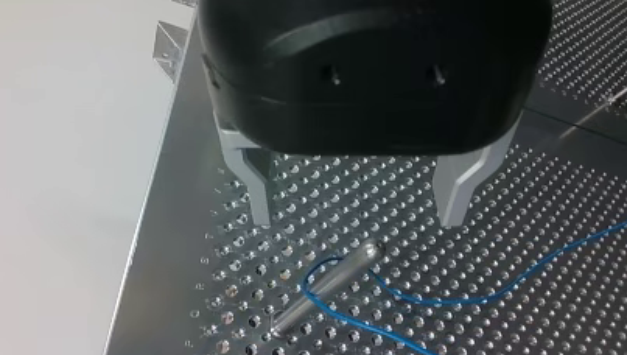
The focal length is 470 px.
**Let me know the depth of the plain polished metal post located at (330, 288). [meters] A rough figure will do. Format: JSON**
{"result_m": 0.27}

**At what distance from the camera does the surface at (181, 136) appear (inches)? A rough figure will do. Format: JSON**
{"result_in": 16}

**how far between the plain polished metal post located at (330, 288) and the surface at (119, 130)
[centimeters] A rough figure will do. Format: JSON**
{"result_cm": 24}

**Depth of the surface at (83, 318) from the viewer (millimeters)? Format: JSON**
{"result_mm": 309}

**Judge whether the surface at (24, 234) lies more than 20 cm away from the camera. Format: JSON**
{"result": true}

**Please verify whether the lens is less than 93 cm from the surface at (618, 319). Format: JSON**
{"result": true}

